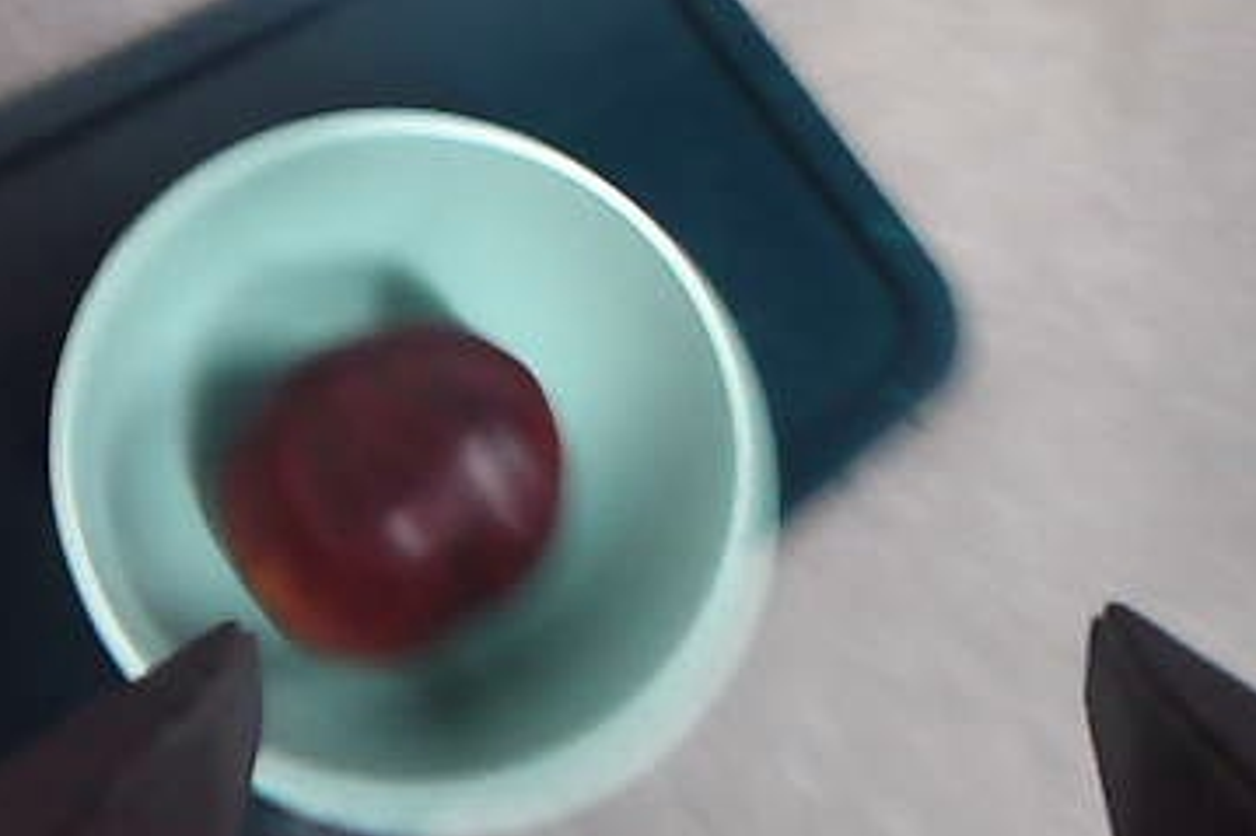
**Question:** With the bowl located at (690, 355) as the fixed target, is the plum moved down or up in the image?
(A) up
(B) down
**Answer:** A

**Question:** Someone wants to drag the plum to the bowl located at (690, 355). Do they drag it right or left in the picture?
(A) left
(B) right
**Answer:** B

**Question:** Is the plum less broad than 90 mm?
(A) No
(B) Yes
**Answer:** B

